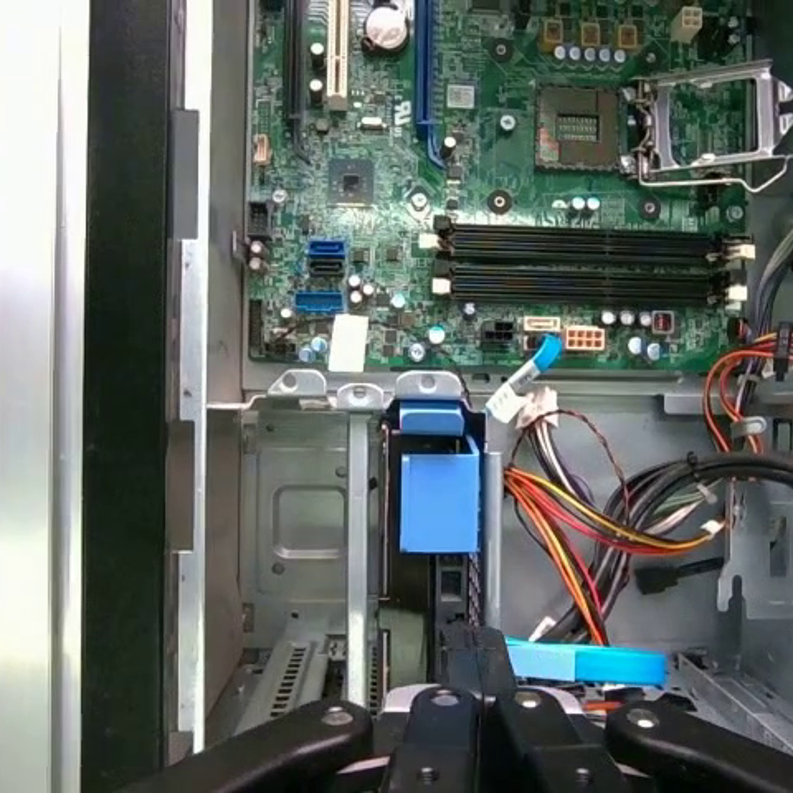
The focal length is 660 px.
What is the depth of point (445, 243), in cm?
29.9
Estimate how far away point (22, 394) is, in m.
0.318
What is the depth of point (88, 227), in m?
0.151
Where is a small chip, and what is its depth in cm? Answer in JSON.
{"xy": [460, 98], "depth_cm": 31.4}
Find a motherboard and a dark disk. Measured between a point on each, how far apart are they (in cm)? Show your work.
Motherboard: pixel (446, 190), depth ≈ 31.3 cm
Dark disk: pixel (501, 199), depth ≈ 31.4 cm
Gap across the image ≈ 2.6 cm
Depth gap = 31.4 - 31.3 = 0.1 cm
Distance = √(gap across the image² + depth gap²) = √(2.6² + 0.1²) = 2.6 cm
